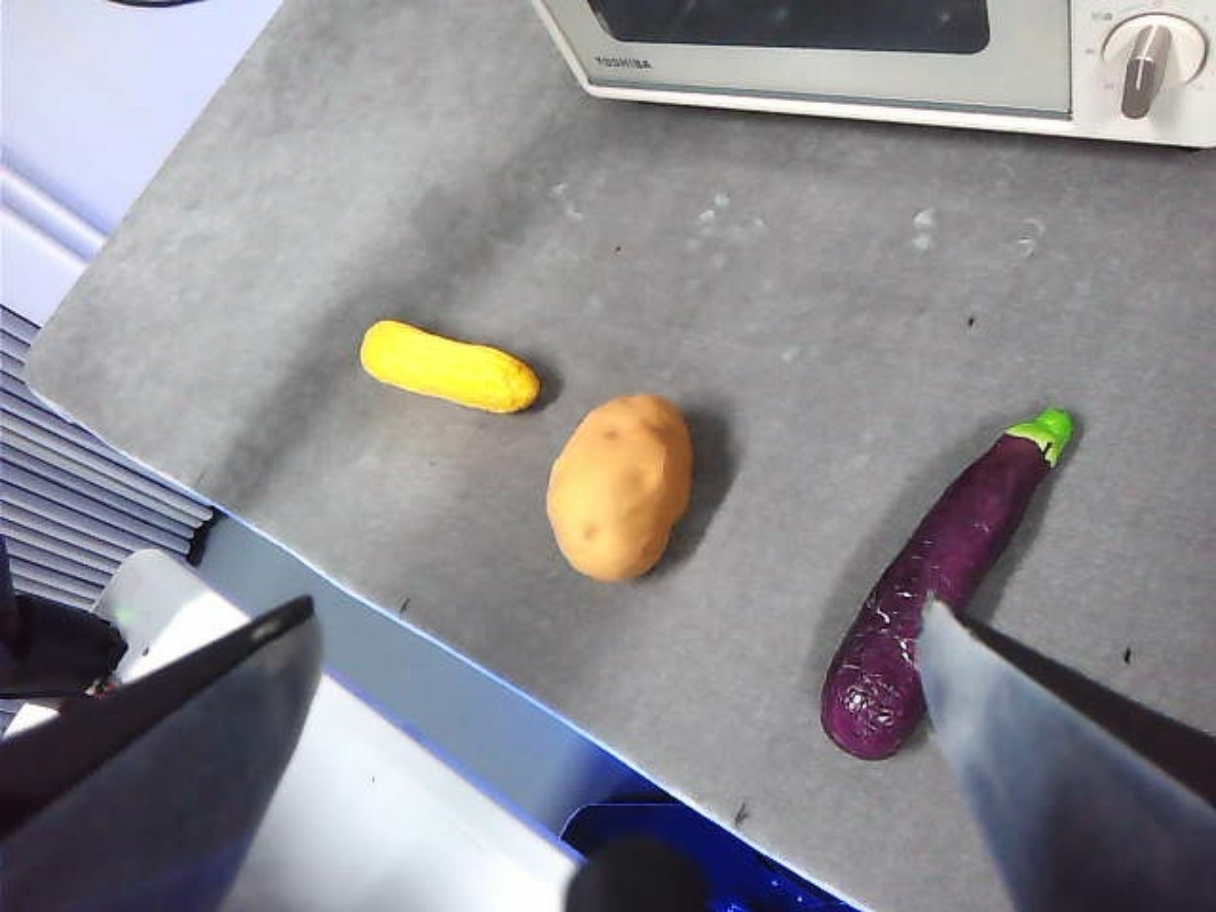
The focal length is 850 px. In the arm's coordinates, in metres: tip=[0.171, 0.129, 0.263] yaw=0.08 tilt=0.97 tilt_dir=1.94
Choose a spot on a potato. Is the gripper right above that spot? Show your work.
Potato: pixel (618, 487)
Spot straight below the gripper: (859, 830)
Offset right in the image ≈ -0.081 m
Offset up in the image ≈ 0.138 m
Image right, in the arm's axes = (cos(yaw), sin(yaw)) = (cos(0.08), sin(0.08)) = (0.997, 0.080)
Image up, in the arm's axes = (-sin(yaw), cos(yaw)) = (-0.080, 0.997)
Move = offset right × image right + offset up × image up = -0.081 × (0.997, 0.080) + 0.138 × (-0.080, 0.997) = (-0.092, 0.131) m
Target = tip + move = (0.171, 0.129) + (-0.092, 0.131) = (0.079, 0.260) m
Length of the move = √((-0.092)² + 0.131²) = 0.160 m
Lined up (within 0.02 m)? 0.160 ≥ 0.02, so no
